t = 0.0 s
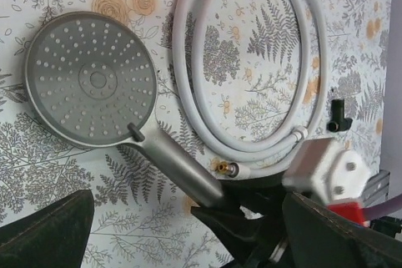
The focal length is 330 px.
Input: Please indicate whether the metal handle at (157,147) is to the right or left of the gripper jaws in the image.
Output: left
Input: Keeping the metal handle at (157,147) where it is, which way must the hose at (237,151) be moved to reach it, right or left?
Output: left
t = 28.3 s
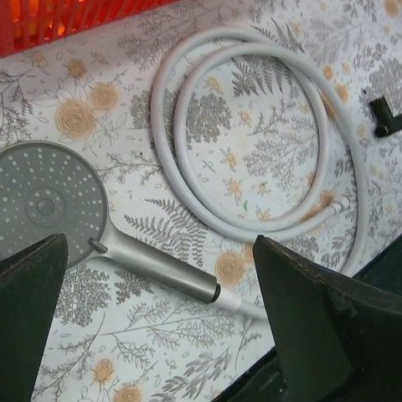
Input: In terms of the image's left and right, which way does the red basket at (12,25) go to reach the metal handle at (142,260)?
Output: right
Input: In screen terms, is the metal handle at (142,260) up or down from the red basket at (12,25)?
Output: down
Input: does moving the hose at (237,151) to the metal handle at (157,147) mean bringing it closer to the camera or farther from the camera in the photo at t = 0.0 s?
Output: closer
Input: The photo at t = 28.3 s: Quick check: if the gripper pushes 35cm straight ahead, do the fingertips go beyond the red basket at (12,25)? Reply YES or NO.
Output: YES
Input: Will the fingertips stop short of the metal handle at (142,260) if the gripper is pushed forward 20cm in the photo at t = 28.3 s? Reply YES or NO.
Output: NO
